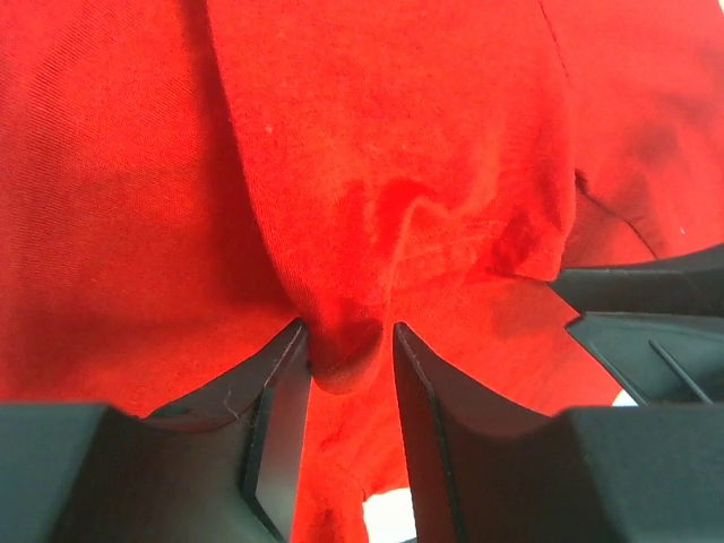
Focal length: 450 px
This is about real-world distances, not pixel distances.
spatial distance pixel (224, 265) to pixel (266, 196):
0.026 metres
pixel (299, 362) distance from viewpoint:
0.114 metres
pixel (197, 152) depth value:
0.117 metres
pixel (192, 347) z-depth:
0.149 metres
est. distance pixel (197, 152) to pixel (371, 397):
0.145 metres
camera depth of pixel (266, 196):
0.131 metres
depth to pixel (371, 397):
0.217 metres
